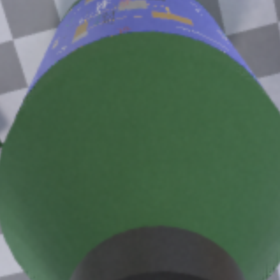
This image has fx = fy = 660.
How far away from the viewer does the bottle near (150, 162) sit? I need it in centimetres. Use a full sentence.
Measured from the camera, the bottle near (150, 162) is 11.6 cm away.
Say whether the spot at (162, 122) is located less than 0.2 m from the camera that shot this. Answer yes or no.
yes
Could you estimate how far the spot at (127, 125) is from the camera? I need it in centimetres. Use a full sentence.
Seen from the camera, the spot at (127, 125) lies at a depth of 12.2 cm.
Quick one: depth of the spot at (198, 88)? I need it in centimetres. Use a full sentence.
The distance between the lens and the spot at (198, 88) is 12.9 cm.
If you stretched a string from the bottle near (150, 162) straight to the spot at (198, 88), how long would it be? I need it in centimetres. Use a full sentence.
Taking depth into account, the bottle near (150, 162) and the spot at (198, 88) are 2.1 cm apart.
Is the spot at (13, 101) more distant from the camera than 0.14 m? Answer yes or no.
yes
